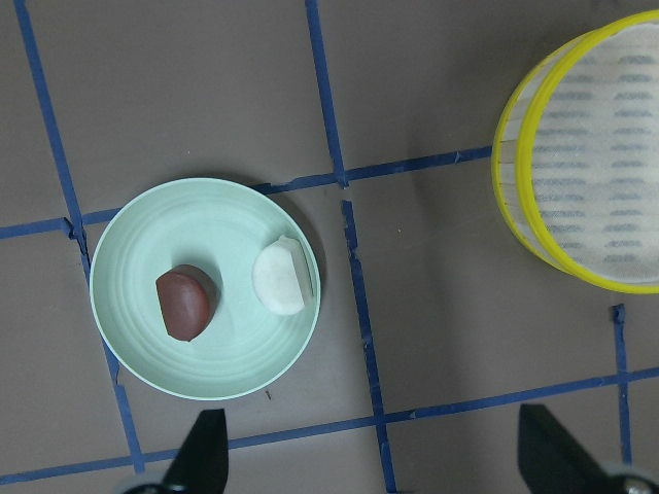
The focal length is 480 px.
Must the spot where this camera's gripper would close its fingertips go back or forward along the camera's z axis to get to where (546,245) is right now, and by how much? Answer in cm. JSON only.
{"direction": "forward", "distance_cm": 21.7}

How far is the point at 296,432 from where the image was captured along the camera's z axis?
46.9 centimetres

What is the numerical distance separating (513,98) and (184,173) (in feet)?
0.963

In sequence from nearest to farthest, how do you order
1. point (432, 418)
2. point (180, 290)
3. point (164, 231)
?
1. point (180, 290)
2. point (164, 231)
3. point (432, 418)

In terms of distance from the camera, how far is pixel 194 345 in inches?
17.62

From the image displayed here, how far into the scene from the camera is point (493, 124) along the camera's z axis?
0.424m

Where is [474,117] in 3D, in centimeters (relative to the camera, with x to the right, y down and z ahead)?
(12.5, -11.6, 42.2)

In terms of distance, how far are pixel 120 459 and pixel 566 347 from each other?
449 mm

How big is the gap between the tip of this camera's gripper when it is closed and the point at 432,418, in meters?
0.340

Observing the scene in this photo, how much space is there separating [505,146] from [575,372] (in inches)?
9.24

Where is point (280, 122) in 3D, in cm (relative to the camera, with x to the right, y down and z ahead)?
(-4.5, -11.1, 42.0)

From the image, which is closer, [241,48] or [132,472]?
[241,48]

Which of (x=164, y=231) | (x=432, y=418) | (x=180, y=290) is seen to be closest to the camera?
(x=180, y=290)

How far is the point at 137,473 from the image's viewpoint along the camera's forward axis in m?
0.473

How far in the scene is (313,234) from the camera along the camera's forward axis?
43.7 centimetres

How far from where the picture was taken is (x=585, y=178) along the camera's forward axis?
1.321 feet

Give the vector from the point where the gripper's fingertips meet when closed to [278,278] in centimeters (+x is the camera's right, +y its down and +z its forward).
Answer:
(-5.7, -3.3, 23.9)

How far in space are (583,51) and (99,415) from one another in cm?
52.6

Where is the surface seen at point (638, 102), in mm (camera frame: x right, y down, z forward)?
(254, -121, 393)

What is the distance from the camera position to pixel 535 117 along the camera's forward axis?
1.181 ft

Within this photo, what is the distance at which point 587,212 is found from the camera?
40.7 cm

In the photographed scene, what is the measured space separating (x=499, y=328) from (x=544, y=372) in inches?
2.51

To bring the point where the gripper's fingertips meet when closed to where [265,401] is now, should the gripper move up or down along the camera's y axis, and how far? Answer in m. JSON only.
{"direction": "down", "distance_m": 0.091}

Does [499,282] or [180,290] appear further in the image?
[499,282]

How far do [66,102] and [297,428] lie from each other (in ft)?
1.200

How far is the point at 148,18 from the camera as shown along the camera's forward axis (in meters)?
0.404

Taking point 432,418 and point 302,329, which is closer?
point 302,329
